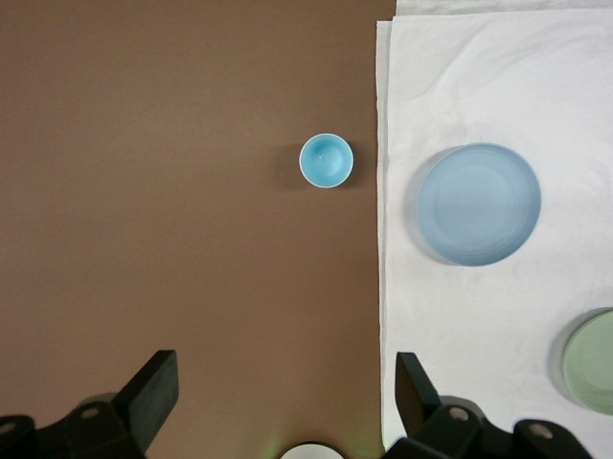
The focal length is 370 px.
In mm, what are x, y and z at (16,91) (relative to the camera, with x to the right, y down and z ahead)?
(-484, -236, 610)

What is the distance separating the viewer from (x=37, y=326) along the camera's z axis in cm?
68.6

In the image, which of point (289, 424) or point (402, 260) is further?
point (289, 424)

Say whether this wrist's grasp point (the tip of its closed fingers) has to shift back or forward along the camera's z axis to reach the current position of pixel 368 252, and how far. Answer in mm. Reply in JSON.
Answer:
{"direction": "forward", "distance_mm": 468}

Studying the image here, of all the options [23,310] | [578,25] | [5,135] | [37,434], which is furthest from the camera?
[23,310]

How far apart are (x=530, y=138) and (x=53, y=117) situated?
78.0 centimetres

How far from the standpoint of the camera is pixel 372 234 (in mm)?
627

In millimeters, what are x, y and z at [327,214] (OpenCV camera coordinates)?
(29, -32, 625)

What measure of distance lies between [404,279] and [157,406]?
0.55 meters

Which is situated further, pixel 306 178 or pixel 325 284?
pixel 325 284

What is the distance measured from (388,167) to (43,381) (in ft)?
2.48

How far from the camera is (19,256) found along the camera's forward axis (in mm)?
662

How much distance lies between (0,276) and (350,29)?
0.75 metres

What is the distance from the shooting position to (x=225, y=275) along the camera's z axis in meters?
0.65

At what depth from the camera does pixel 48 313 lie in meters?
0.68

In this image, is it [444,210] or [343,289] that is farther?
[343,289]

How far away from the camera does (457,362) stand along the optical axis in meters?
0.65

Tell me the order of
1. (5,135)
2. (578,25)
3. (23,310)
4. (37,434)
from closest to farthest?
(37,434)
(578,25)
(5,135)
(23,310)

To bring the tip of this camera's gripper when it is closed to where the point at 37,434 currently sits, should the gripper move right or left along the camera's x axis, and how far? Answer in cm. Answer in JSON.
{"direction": "left", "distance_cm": 6.5}

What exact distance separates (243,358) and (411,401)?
600 mm

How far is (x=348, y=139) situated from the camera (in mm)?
601

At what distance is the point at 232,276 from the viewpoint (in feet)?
2.14

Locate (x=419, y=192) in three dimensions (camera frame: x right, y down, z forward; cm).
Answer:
(17.6, -6.6, 59.7)

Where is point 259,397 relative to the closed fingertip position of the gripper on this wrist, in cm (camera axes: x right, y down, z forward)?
(-8.4, 24.4, 52.5)

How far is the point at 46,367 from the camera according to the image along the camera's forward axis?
700mm

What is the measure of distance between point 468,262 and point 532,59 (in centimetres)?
32.7

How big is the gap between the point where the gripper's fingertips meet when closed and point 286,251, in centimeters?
47.7
